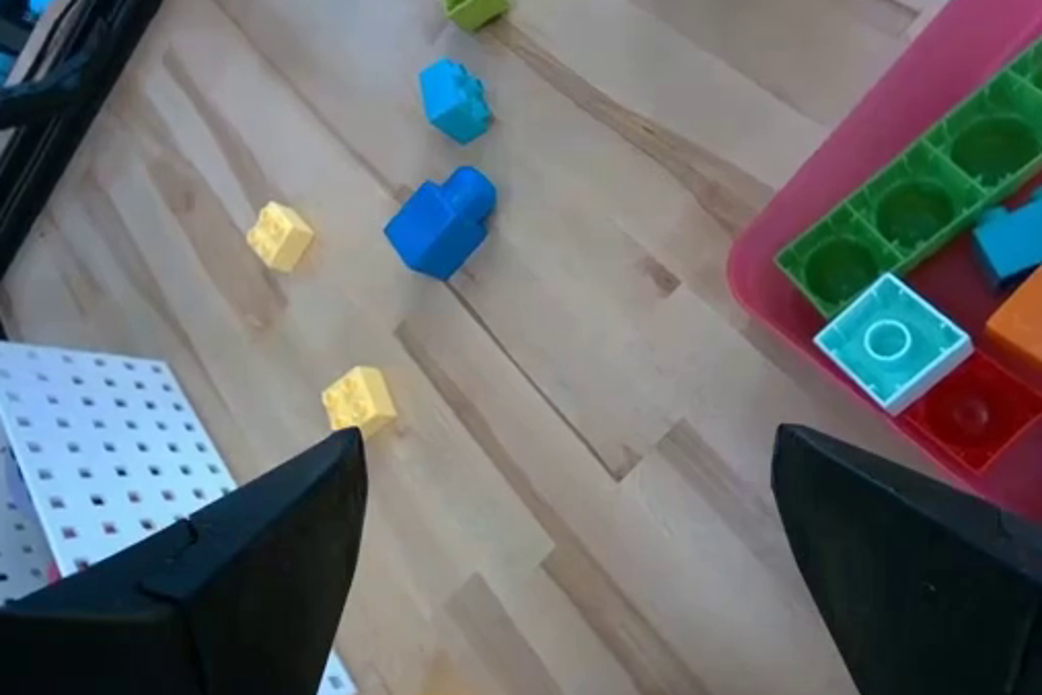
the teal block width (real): 1.4 inches
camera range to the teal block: 8.3 inches
